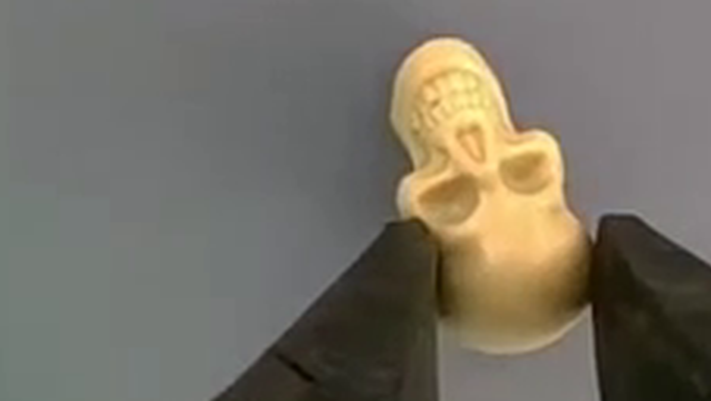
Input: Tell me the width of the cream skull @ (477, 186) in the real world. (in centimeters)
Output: 2 cm
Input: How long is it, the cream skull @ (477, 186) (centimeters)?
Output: 4 cm
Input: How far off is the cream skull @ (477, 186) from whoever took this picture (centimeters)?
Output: 11 cm
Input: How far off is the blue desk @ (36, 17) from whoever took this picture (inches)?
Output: 4 in
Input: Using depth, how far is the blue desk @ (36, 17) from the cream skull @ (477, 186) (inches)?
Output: 2 in
